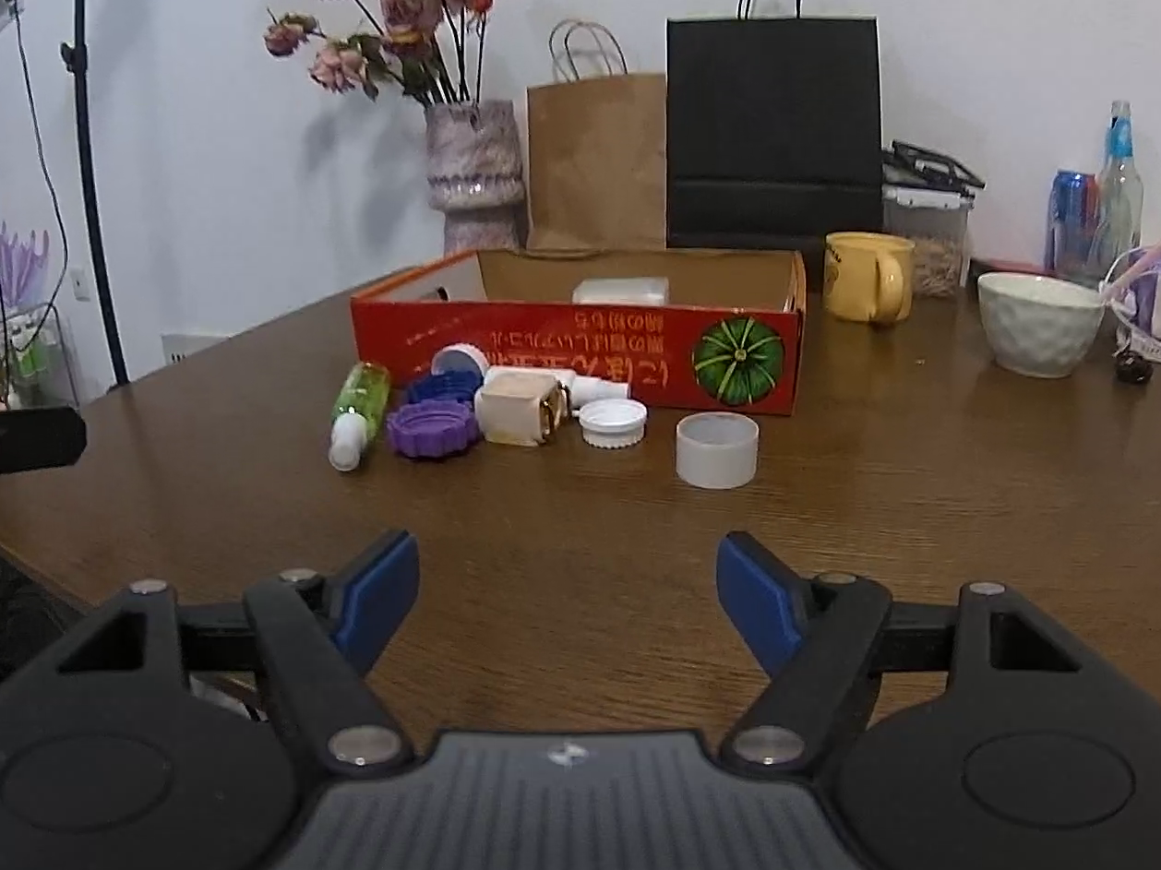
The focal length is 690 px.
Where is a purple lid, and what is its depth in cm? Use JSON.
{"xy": [432, 425], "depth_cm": 39.8}
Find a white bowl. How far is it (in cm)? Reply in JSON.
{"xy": [1042, 326], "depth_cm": 44.2}
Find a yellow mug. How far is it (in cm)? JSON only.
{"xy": [868, 268], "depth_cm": 61.3}
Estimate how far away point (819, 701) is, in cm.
6.3
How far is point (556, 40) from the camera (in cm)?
87.9
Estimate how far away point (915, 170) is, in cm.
68.6
